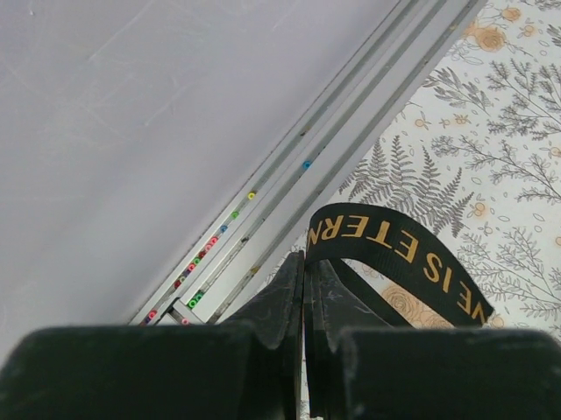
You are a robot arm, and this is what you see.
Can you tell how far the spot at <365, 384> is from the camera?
Its depth is about 3 cm.
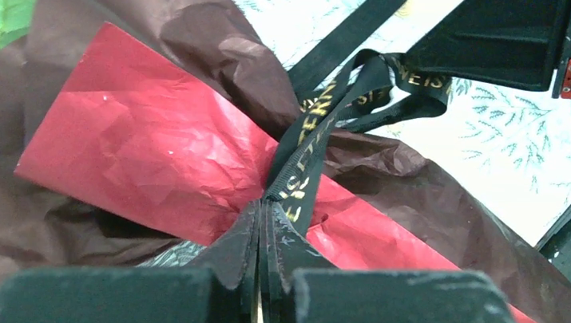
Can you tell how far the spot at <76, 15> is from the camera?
Its depth is about 14 cm.
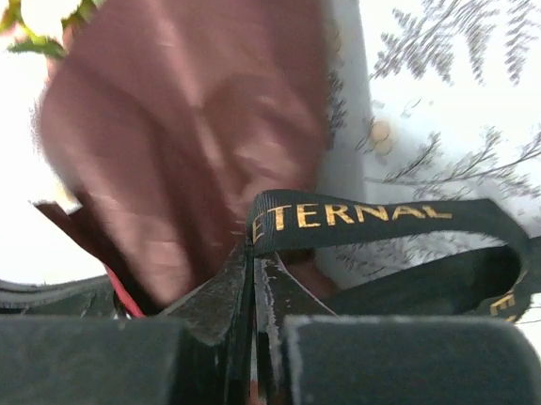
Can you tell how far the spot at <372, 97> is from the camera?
Its depth is about 20 cm.
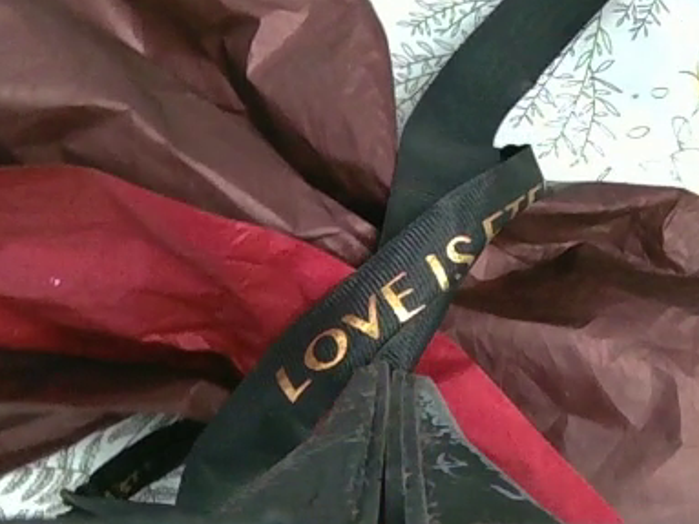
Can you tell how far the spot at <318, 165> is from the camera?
Its depth is about 19 cm.
